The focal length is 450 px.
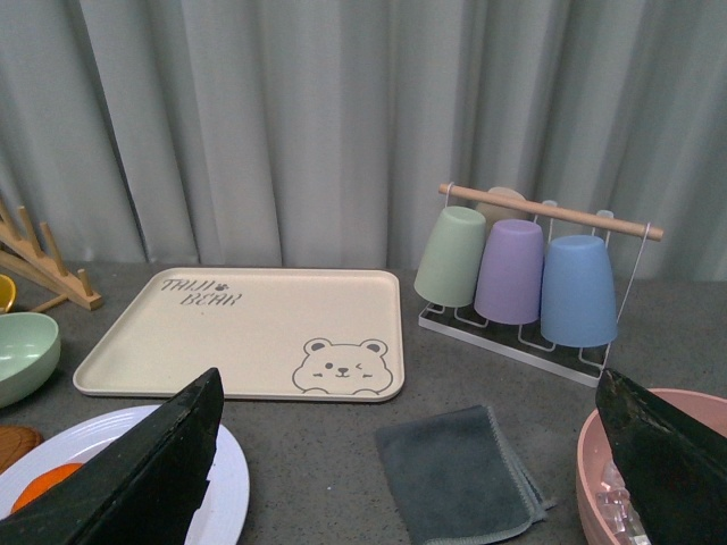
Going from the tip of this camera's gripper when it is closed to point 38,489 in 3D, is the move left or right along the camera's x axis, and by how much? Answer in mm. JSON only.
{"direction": "left", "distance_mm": 254}

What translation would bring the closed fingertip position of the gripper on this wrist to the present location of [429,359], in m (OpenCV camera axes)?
(0.072, 0.077, 0.453)

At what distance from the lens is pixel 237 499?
1.181 ft

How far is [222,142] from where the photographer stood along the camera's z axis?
63.3 cm

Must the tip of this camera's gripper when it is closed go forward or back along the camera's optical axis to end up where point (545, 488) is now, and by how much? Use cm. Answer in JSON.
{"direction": "forward", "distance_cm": 29.6}

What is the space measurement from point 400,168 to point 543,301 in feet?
1.021

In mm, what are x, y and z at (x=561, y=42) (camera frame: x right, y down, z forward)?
(267, -319, 606)

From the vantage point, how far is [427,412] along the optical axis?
18.84 inches

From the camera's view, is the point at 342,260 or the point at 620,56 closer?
the point at 620,56

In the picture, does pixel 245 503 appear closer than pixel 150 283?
Yes

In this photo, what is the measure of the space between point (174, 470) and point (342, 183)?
61.6cm

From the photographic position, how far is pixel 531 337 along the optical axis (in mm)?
569

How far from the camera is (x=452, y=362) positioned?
54.7cm

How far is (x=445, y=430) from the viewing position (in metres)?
0.441

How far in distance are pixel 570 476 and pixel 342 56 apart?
541 mm

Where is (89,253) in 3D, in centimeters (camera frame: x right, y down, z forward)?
(-47.1, -4.2, 76.9)

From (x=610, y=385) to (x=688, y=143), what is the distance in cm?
69.2

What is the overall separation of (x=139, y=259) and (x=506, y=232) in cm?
60.7

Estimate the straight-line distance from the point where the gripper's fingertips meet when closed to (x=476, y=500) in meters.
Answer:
0.338

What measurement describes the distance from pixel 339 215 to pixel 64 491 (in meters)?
0.647

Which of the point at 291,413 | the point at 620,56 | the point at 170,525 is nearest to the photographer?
the point at 170,525

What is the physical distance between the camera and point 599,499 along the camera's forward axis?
0.358 m

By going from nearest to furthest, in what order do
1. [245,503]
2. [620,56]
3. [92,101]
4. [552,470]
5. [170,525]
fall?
[170,525]
[245,503]
[552,470]
[620,56]
[92,101]

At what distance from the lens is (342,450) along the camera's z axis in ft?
1.429

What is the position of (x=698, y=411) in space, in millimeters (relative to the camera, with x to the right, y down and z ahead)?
(273, 109, 366)

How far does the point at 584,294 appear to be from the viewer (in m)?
0.462
